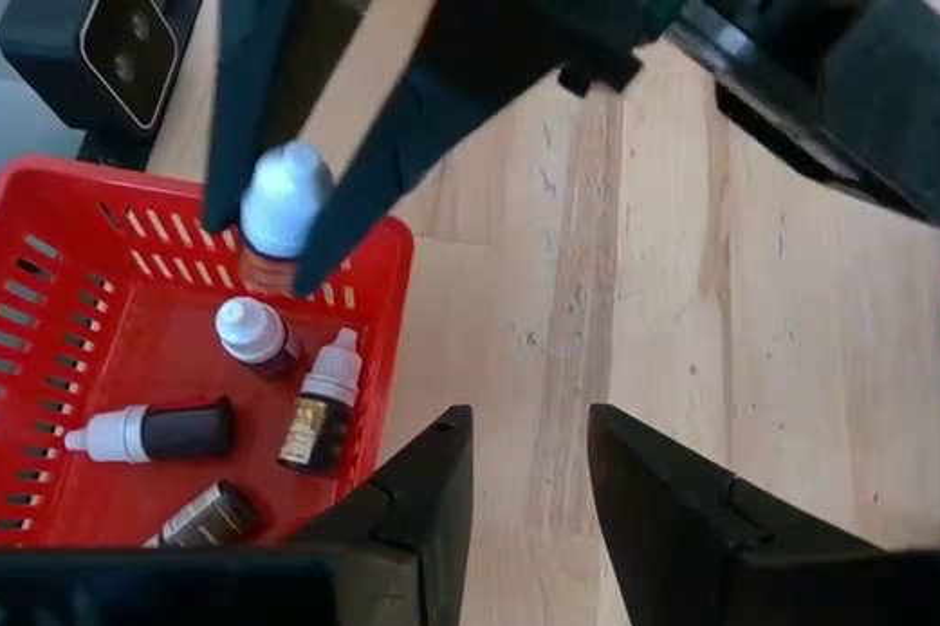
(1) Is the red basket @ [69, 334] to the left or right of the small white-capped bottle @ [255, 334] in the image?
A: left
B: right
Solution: A
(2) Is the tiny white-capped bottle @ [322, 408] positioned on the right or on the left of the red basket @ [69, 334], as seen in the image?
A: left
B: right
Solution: B
